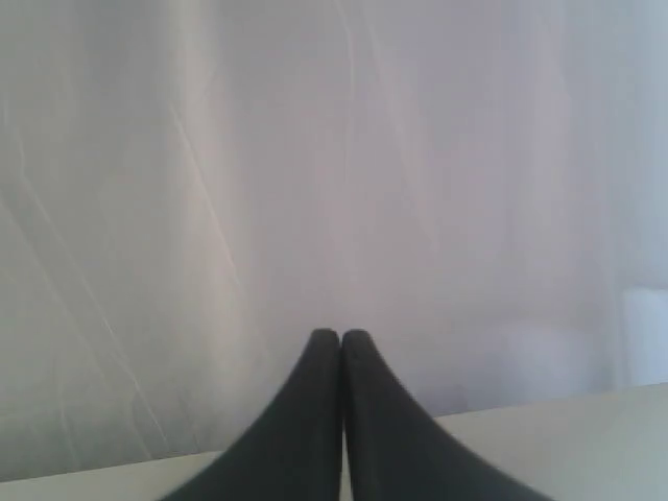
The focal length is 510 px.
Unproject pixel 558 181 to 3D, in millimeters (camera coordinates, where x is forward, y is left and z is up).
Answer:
(603, -263, 55)

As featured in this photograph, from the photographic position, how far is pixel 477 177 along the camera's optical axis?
601 millimetres

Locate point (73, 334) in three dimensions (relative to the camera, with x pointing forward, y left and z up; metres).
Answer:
(0.684, 0.341, -0.140)

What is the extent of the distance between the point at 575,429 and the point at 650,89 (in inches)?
15.41

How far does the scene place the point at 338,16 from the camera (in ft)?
1.762

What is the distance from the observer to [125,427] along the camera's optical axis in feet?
2.415

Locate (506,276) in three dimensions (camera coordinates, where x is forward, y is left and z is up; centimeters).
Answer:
(64.8, -21.8, -6.0)

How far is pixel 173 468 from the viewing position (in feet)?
2.184

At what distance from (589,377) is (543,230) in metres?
0.226

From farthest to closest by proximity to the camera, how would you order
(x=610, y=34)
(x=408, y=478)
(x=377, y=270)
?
1. (x=377, y=270)
2. (x=610, y=34)
3. (x=408, y=478)

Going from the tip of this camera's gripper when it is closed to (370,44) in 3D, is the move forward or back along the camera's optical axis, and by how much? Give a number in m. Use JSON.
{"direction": "forward", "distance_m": 0.427}

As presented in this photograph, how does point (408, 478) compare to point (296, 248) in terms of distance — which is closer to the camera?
point (408, 478)

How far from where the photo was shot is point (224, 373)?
0.702 metres

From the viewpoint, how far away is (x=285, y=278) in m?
0.649

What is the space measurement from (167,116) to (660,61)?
0.536 m

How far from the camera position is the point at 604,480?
1.745ft

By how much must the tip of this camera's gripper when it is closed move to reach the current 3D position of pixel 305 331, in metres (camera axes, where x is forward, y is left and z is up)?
(0.555, 0.036, -0.104)

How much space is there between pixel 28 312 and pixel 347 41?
0.527 metres

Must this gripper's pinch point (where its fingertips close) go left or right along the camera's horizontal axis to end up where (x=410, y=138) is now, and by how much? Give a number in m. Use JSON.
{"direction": "right", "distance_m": 0.089}

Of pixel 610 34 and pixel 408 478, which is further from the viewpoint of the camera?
pixel 610 34

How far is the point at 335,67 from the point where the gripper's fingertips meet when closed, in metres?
0.481

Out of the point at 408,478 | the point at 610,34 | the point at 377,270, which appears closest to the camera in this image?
the point at 408,478

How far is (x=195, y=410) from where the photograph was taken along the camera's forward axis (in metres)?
0.724

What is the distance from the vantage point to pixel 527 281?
25.62 inches

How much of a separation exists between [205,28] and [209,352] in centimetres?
40.4

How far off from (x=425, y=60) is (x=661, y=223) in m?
0.349
